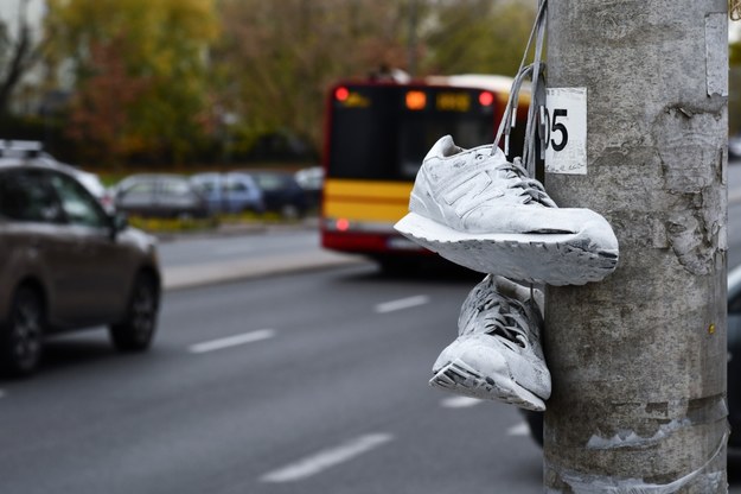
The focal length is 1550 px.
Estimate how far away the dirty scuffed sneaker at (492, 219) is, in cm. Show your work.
Edges: (418, 171), (614, 270)
Actual size parallel to the image plane ≈ 33.5 cm
Apparent size = √((614 - 418)² + (270 - 171)²) = 220 px
Depth = focal length · actual size / apparent size = 1550 · 33.5 / 220 = 236.0 cm
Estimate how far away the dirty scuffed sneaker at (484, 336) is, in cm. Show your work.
Edges: (522, 285), (485, 399)
Actual size parallel to the image plane ≈ 18.5 cm
Apparent size = √((522 - 485)² + (399 - 285)²) = 120 px
Depth = focal length · actual size / apparent size = 1550 · 18.5 / 120 = 239.0 cm
